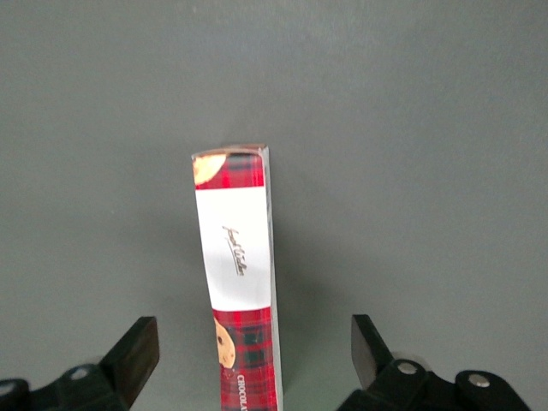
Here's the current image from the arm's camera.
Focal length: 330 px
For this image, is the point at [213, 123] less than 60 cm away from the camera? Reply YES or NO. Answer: YES
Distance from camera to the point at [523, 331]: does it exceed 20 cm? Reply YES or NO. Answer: YES
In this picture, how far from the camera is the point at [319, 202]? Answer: 27.2 cm
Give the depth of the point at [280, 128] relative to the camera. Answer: 26.0 cm
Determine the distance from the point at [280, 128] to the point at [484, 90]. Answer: 15.5 cm
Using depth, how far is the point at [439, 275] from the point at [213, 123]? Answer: 22.7 cm
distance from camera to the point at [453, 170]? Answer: 26.2 cm
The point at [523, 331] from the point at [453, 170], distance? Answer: 16.1 cm
